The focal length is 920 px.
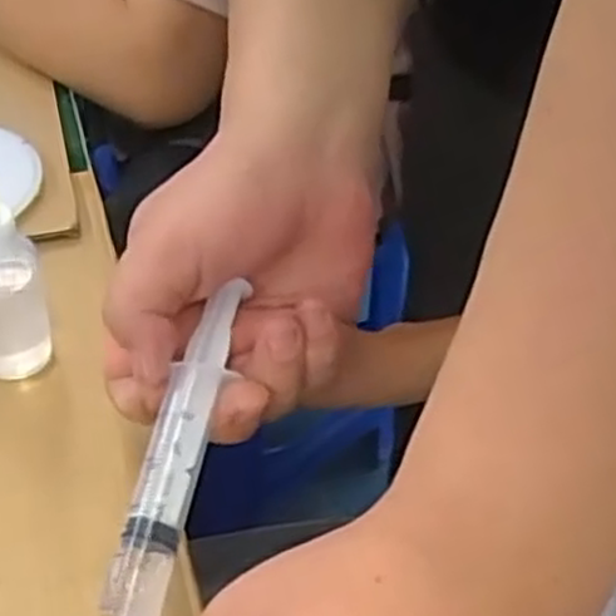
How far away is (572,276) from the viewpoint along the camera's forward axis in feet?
0.730

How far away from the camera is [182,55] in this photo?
1.917ft

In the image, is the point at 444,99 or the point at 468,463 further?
the point at 444,99

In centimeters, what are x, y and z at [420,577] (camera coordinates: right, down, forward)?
(2.9, 7.0, 24.6)

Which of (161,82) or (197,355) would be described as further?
(161,82)

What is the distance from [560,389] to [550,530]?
3.6 cm

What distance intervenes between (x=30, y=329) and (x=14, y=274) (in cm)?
4.6

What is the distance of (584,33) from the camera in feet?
0.745

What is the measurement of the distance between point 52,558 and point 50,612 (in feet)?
0.081

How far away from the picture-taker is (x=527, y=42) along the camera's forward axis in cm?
60.9

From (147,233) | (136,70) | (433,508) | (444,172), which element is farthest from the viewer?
(444,172)

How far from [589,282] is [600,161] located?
1.13 inches

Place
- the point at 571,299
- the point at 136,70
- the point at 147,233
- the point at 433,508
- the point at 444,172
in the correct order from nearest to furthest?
the point at 571,299 → the point at 433,508 → the point at 147,233 → the point at 136,70 → the point at 444,172

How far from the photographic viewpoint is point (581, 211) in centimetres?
22.0

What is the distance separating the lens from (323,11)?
39.9 centimetres

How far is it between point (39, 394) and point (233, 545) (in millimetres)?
150

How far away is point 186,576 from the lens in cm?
32.6

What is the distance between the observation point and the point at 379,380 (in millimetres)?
449

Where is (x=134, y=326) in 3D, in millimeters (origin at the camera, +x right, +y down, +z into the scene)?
(-64, 7, 337)

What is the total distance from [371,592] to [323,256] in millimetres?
148

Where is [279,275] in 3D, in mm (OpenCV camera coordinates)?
(-12, -13, 363)

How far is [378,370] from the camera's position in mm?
450

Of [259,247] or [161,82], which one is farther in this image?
[161,82]
